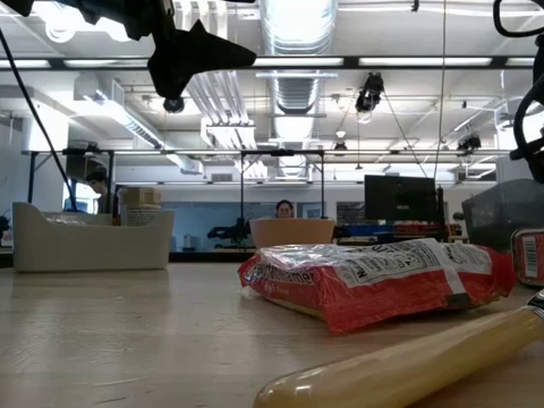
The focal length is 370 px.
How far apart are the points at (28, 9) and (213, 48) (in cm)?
16.6
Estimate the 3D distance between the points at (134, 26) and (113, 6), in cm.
1.9
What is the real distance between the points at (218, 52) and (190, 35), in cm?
3.6
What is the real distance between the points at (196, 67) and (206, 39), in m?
0.03
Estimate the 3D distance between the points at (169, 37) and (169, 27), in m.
0.01
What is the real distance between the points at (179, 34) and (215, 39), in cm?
3.5
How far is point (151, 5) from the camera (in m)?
0.30
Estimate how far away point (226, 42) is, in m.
0.33
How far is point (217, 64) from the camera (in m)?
0.32
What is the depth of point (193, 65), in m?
0.32
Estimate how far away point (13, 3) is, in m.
0.31
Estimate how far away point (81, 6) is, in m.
0.30
